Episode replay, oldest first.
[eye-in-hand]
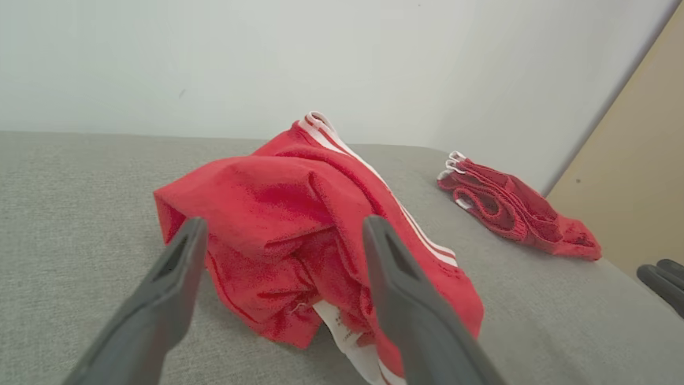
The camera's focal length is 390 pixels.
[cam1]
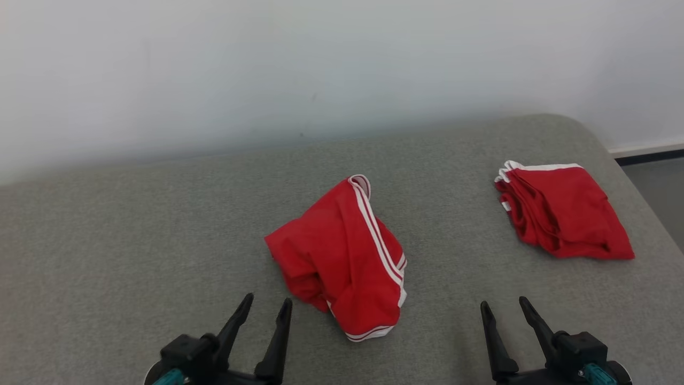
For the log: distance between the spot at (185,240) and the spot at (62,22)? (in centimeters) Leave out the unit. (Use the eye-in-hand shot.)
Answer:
49.3
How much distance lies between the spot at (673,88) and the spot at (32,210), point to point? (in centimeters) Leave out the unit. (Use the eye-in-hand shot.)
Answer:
152.2
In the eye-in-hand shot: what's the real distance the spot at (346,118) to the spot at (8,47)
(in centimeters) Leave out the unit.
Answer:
54.0
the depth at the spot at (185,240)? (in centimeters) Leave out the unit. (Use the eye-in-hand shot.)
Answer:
9.0
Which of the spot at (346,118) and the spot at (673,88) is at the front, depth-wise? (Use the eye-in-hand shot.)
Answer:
spot at (346,118)
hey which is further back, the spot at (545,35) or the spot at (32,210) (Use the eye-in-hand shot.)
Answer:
spot at (545,35)
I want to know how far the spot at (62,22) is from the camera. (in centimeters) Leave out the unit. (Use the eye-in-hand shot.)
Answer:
41.7
